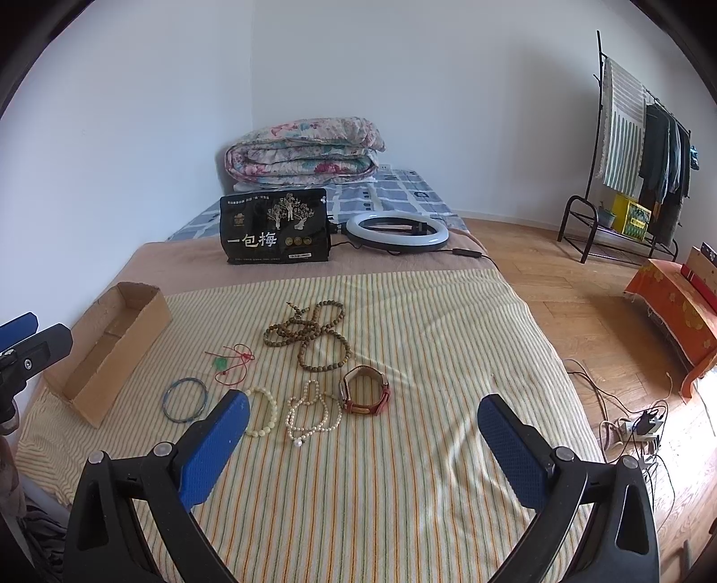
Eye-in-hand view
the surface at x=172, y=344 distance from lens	14.3 inches
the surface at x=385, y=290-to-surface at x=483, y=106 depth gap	30.8 inches
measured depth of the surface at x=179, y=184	31.7 inches
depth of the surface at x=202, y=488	2.4 inches
